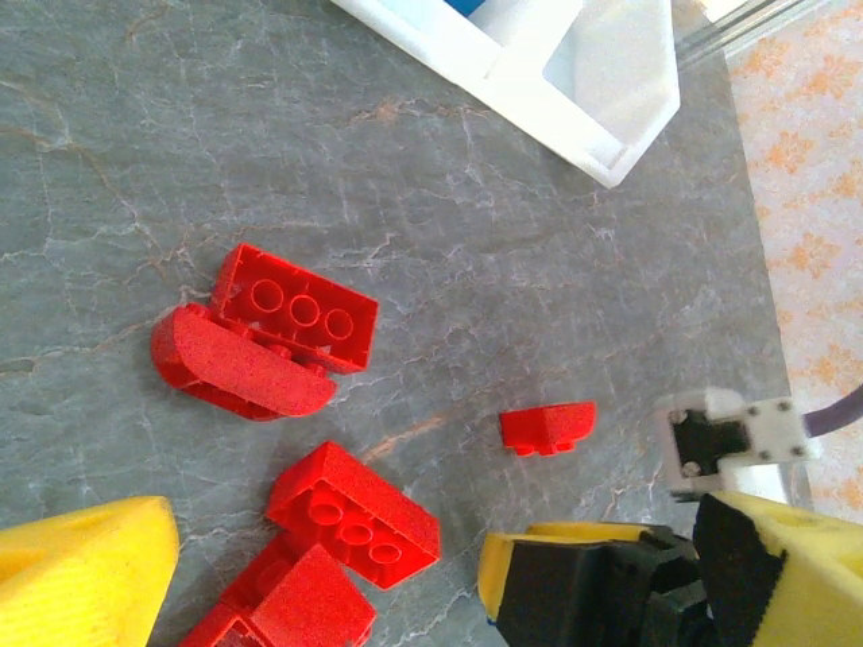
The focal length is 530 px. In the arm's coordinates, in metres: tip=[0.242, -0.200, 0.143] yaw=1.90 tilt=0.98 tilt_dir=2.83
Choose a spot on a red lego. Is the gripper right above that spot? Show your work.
Red lego: pixel (333, 504)
Where the gripper would land: (192, 498)
Offset right in the image: about 0.042 m
Offset up in the image: about -0.003 m
Image right, in the arm's axes = (cos(yaw), sin(yaw)) = (cos(1.90), sin(1.90)) = (-0.323, 0.946)
Image up, in the arm's axes = (-sin(yaw), cos(yaw)) = (-0.946, -0.323)
Move = offset right * image right + offset up * image up = 0.042 * (-0.323, 0.946) + (-0.003) * (-0.946, -0.323) = (-0.011, 0.041) m
Goal = tip + move = (0.242, -0.200) + (-0.011, 0.041) = (0.231, -0.159) m
Length of the move = sqrt((-0.011)^2 + 0.041^2) = 0.042 m
Lined up (within 0.02 m)? 0.042 >= 0.02, so no
